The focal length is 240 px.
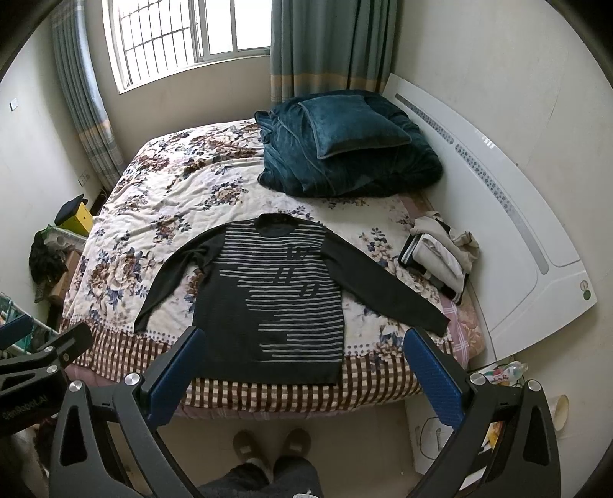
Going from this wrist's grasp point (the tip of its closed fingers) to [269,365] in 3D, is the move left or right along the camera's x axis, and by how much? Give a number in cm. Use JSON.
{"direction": "left", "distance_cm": 9.6}

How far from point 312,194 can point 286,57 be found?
1.099 metres

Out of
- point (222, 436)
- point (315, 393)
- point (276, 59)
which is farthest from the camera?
point (276, 59)

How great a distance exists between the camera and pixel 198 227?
0.874 metres

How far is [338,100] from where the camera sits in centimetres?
104.4

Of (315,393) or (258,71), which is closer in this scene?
(315,393)

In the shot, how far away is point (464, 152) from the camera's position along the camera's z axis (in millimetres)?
743

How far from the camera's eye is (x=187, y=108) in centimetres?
136.8

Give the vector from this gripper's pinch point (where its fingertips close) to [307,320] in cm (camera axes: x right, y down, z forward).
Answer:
(0.7, 14.2, 53.5)

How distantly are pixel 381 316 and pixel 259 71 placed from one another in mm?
1706

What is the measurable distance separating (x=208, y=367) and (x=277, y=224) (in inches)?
22.24

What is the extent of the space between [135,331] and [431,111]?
1587 mm

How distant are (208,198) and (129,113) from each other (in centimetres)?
136.9

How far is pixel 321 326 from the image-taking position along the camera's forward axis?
0.653 m

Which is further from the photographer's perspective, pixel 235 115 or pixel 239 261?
pixel 235 115

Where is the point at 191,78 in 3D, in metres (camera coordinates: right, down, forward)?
(-0.823, -1.309, 1.177)

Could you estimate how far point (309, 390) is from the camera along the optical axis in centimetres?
54.8

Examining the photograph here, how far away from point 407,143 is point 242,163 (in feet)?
2.619

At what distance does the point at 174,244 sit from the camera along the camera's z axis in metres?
0.813

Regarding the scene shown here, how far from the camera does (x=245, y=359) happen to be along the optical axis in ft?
1.919

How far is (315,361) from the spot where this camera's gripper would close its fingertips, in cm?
52.2

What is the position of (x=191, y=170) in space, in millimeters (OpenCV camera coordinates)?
(-599, -467, 1076)

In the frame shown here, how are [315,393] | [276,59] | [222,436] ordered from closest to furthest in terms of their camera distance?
[315,393] < [222,436] < [276,59]

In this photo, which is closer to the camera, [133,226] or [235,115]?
[133,226]

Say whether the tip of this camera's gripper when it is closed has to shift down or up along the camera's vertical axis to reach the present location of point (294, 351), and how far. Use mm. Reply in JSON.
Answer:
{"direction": "down", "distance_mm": 219}

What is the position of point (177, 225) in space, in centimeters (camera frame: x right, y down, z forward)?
(-53.7, -13.9, 87.6)

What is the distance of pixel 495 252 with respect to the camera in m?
0.635
